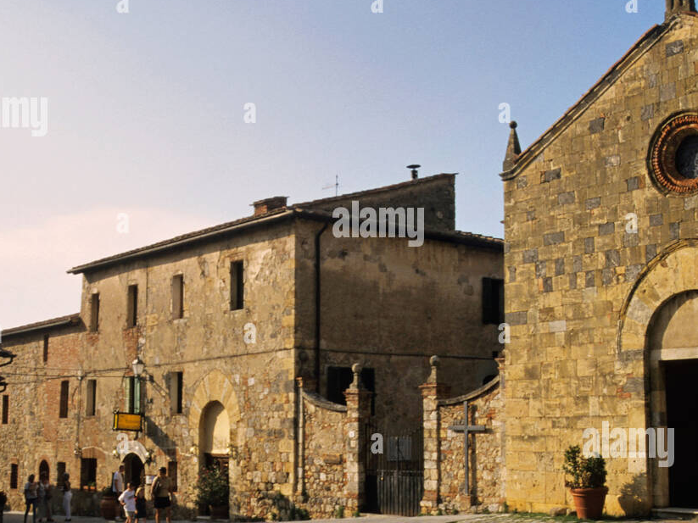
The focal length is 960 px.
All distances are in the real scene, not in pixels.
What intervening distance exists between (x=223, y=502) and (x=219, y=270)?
6.36 metres

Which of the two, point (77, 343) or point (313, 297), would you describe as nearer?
point (313, 297)

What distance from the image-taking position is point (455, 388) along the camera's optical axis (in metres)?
26.2

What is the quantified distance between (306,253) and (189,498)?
26.2 ft

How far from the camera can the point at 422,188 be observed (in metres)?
27.6

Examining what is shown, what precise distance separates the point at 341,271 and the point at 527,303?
739cm

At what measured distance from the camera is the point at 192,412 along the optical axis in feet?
89.5

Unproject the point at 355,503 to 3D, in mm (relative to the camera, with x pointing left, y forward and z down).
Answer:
(-156, 21649, 5497)

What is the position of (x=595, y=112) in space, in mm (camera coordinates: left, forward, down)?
(-4704, 18089, -2845)

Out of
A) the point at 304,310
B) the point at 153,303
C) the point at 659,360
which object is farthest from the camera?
the point at 153,303

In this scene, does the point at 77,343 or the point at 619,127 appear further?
the point at 77,343

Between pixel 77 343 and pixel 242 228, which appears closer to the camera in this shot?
pixel 242 228

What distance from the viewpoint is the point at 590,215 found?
17871 mm

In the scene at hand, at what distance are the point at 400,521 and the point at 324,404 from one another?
5082 mm

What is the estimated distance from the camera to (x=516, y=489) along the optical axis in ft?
60.3

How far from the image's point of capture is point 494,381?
62.6ft

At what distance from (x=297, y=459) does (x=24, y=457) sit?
17364 mm

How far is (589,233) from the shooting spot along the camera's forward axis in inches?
703

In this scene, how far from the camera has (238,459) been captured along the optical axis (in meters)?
25.4

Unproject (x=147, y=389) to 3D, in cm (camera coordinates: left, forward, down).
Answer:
(616, 2949, 393)

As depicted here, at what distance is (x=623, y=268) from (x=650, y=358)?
169 cm

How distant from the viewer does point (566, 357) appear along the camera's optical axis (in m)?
17.9

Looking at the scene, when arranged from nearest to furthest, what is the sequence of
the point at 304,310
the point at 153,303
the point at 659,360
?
the point at 659,360
the point at 304,310
the point at 153,303
